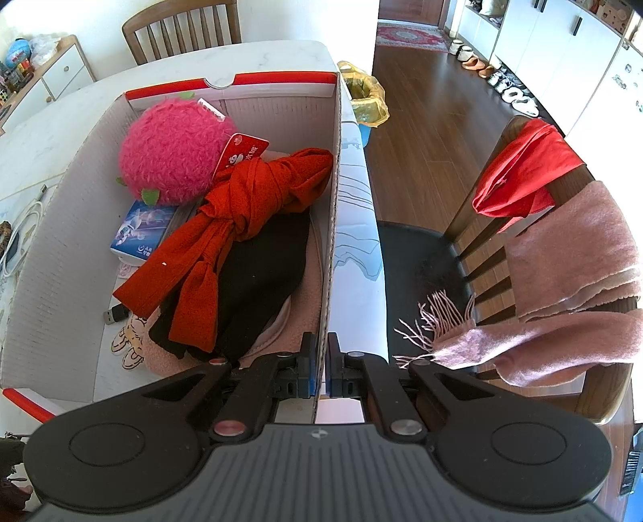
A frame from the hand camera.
From where the picture was taken, the knotted red scarf near [225, 237] is about 17.2 cm away.
The z-distance from the camera to the small blue packet near [143, 233] is 21.2 cm.
Between the black USB stick near [117, 315] and the fuzzy pink plush ball near [175, 151], the one that comes first in depth is the fuzzy pink plush ball.
In camera coordinates, the red cloth near [523, 173] has a depth of 34.5 cm.
From the viewpoint of this photo, the black garment near [261, 281] is 19.1 cm away.
The pink cushion near [299, 321] appears at a camera distance of 20.5 cm.
